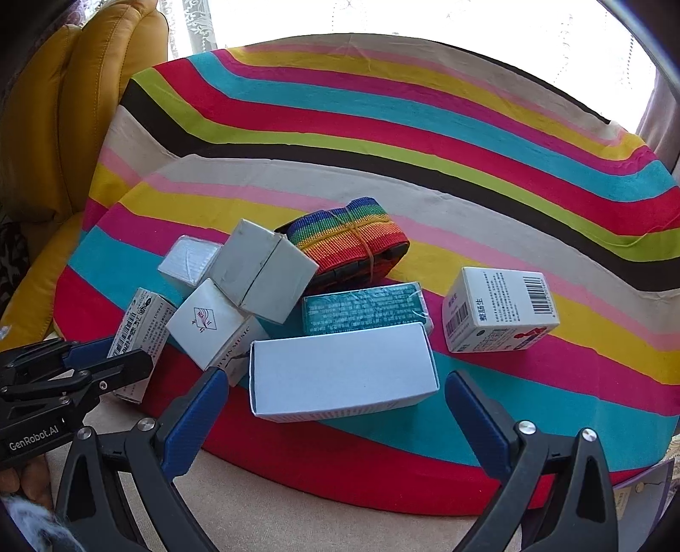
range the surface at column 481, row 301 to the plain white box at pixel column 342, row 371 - 8.1 cm
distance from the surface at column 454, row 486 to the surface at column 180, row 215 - 32.6 cm
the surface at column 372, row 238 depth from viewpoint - 15.7 cm
